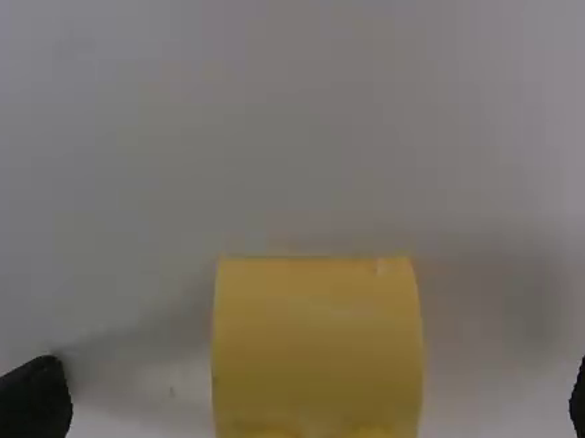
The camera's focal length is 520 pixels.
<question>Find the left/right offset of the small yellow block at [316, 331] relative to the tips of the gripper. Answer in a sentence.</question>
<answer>The lateral move that lines the hand up with the small yellow block at [316, 331] is 0.1 cm to the left.</answer>
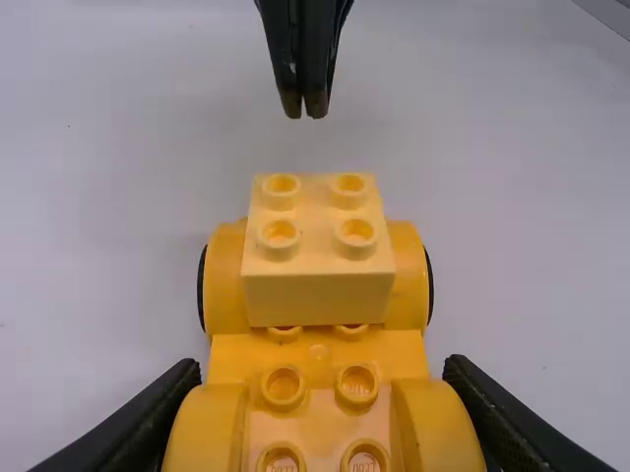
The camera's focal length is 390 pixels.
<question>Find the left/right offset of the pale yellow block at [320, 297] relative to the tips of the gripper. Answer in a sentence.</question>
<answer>The lateral move that lines the hand up with the pale yellow block is 0.1 cm to the left.</answer>
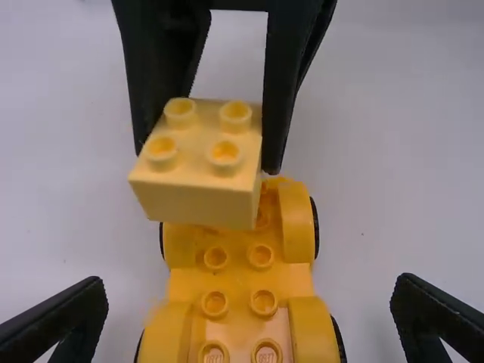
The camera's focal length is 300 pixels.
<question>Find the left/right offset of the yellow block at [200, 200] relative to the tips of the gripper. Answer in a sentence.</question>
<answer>The lateral move that lines the hand up with the yellow block is 1.3 cm to the left.</answer>
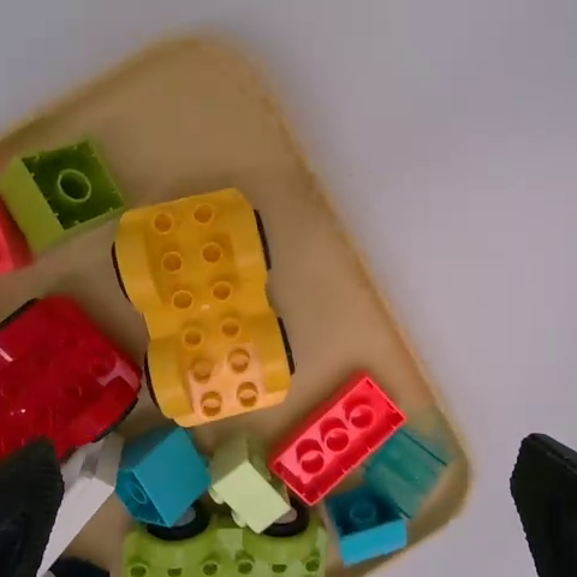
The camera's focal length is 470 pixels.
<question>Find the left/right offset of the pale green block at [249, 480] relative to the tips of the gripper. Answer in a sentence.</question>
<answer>The lateral move that lines the hand up with the pale green block at [249, 480] is 1.7 cm to the left.</answer>
